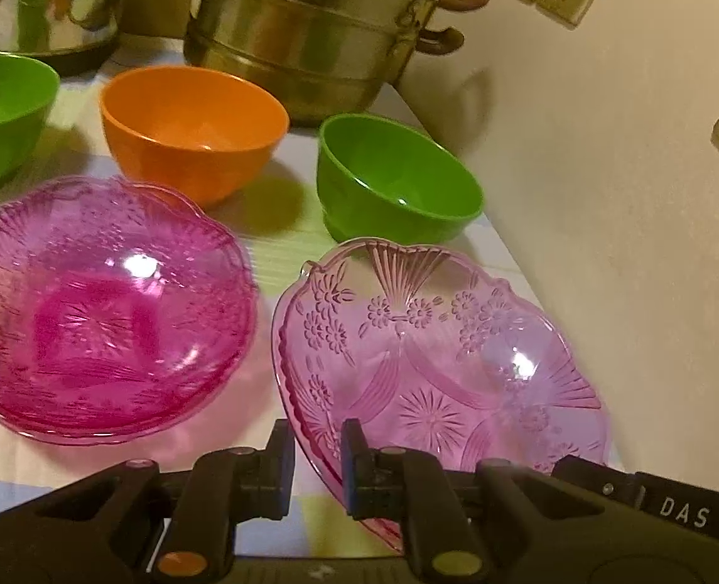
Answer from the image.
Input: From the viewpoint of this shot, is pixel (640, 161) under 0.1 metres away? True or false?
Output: False
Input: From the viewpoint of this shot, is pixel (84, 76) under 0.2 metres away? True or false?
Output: False
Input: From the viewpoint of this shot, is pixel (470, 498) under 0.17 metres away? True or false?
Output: True
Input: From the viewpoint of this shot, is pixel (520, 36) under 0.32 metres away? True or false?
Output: False
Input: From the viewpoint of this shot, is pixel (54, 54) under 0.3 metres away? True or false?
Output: False
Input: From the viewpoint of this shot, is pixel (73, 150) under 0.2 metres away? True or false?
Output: False
